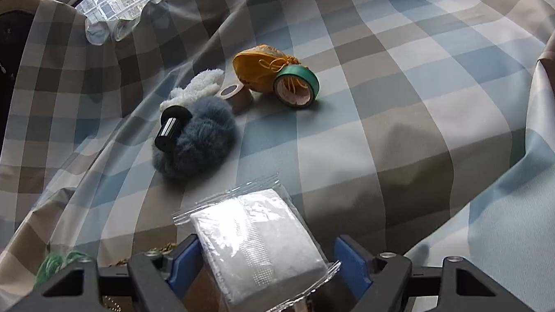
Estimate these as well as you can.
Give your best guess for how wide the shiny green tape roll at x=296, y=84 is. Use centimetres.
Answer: 4.5 centimetres
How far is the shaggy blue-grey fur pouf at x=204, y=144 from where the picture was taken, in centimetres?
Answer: 29.9 centimetres
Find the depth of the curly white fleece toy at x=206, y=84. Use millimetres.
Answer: 407 millimetres
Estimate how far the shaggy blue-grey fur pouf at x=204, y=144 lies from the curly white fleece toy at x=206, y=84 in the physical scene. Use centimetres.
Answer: 14.2 centimetres
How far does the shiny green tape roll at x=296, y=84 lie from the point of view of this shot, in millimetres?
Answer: 324 millimetres
